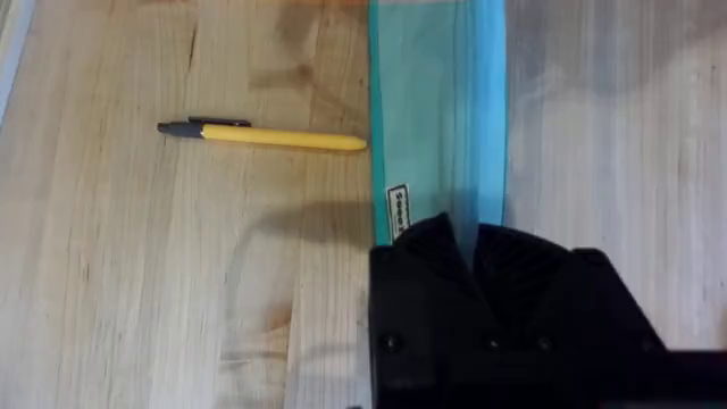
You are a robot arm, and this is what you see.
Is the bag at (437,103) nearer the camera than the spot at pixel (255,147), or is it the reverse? The bag at (437,103)
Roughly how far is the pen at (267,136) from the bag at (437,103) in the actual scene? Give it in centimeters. 12.9 centimeters
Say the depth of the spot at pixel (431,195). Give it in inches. 8.2 inches
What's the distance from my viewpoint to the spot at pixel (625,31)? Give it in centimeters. 28.8 centimeters
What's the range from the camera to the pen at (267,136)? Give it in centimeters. 28.6 centimeters
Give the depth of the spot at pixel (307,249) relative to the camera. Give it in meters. 0.283 meters
